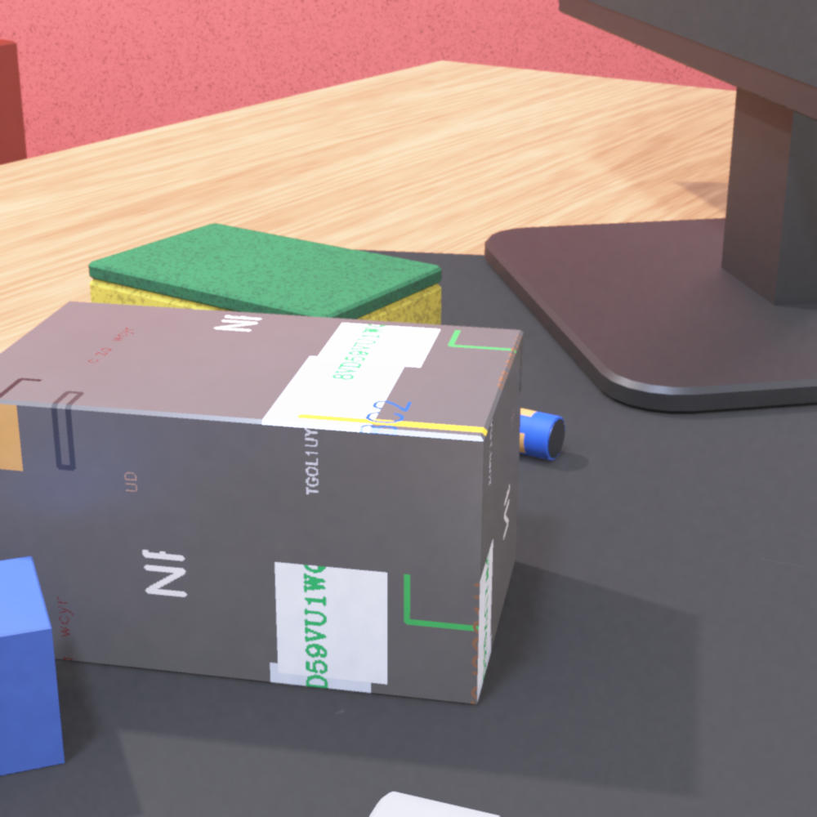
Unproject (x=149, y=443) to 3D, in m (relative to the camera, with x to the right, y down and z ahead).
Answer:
(-0.058, 0.008, 0.335)

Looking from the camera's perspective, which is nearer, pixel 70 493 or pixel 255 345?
pixel 70 493

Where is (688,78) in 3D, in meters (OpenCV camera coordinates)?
(0.604, -0.713, 3.221)

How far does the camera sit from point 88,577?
13.84 inches

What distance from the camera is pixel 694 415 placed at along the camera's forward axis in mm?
513

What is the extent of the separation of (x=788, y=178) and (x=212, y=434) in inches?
12.77

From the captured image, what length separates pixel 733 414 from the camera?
0.514 meters

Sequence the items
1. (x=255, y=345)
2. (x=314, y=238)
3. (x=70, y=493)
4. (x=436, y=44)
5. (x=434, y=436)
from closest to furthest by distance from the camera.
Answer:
1. (x=434, y=436)
2. (x=70, y=493)
3. (x=255, y=345)
4. (x=314, y=238)
5. (x=436, y=44)

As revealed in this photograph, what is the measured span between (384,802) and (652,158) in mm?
678

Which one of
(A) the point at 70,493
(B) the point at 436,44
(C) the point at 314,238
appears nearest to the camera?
(A) the point at 70,493

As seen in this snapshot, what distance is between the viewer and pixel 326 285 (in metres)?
0.520

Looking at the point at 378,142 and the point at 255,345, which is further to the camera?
the point at 378,142

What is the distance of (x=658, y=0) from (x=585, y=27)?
2.546 m

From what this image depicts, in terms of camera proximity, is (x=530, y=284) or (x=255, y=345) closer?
(x=255, y=345)

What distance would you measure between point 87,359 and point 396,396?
0.260ft

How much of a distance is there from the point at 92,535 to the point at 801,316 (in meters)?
0.334

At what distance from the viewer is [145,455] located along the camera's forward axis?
33.7 cm

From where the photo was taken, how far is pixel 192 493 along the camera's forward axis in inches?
13.30

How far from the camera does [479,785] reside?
0.317 m

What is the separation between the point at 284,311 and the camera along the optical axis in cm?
49.7

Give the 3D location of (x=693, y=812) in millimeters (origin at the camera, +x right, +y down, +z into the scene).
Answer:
(59, 84, 309)

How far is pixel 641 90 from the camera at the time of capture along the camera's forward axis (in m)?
1.128

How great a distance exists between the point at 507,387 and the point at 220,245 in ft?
0.774
